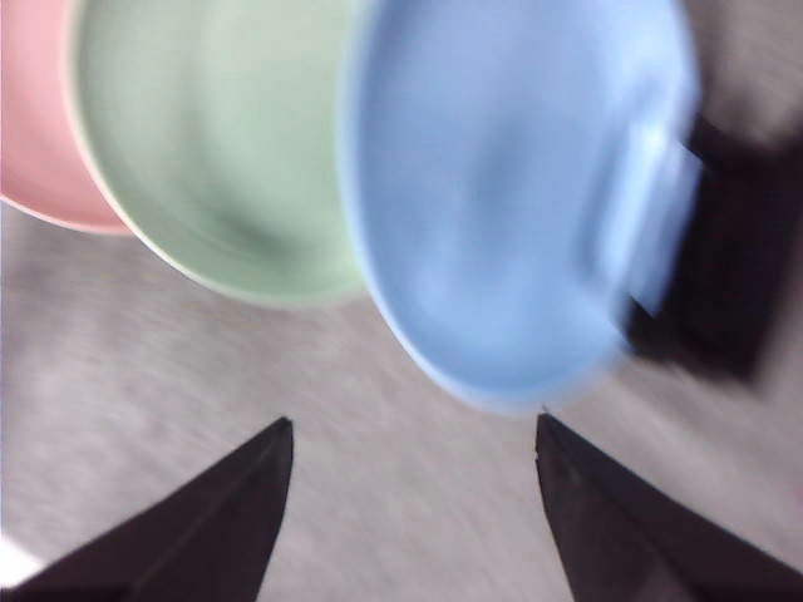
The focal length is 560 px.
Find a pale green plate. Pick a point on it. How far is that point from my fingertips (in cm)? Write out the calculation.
Where the fingertips would meet: at (416, 435), depth ≈ 12.3 cm
Pale green plate: at (202, 99), depth ≈ 28.5 cm
Ahead = object depth − fingertip depth = 28.5 − 12.3 = 16.2 cm
Right of the fingertips ≈ -10.6 cm
Down from the fingertips ≈ -13.0 cm
Distance = √(ahead² + right² + down²) = √(16.2² + (-10.6)² + (-13.0)²) = 23.3 cm
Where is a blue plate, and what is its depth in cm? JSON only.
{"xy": [517, 168], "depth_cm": 26.0}
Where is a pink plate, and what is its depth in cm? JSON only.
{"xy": [45, 181], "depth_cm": 34.1}
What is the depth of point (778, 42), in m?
0.295
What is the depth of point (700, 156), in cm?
27.3
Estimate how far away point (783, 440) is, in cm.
27.0
